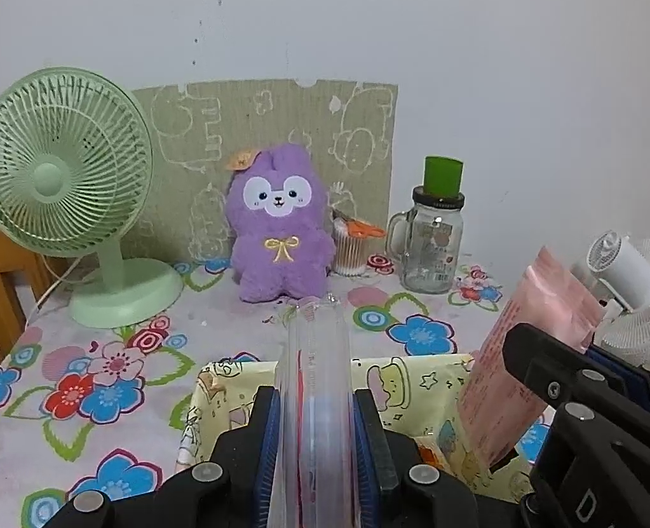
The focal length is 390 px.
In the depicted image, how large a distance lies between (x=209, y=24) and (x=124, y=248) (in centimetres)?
38.3

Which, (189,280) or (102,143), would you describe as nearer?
(102,143)

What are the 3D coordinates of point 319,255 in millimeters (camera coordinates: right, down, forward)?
(-7, -11, 513)

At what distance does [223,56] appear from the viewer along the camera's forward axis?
0.49 m

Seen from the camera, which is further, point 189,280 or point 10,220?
point 189,280

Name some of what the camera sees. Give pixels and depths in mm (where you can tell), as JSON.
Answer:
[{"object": "cardboard panel", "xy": [269, 121], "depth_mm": 548}, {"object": "green desk fan", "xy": [65, 184], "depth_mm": 319}, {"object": "cotton swab cup", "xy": [351, 251], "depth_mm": 565}, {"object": "clear plastic packet", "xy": [314, 476]}, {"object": "pink packet", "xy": [502, 391], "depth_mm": 140}, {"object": "purple plush toy", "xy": [279, 229], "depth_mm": 493}]

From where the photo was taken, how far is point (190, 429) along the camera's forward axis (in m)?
0.20

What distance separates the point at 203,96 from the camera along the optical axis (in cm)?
51.5

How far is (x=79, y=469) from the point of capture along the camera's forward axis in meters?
0.25

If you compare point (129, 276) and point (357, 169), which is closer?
point (129, 276)

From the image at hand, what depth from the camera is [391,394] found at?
0.27 metres

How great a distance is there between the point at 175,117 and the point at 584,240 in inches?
32.60

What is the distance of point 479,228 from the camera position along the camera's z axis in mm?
674

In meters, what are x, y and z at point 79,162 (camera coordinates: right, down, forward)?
(-0.235, -0.103, 0.317)

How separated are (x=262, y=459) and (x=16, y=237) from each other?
17.11 inches

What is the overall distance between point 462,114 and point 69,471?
696 mm

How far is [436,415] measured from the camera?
280mm

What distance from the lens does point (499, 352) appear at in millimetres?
144
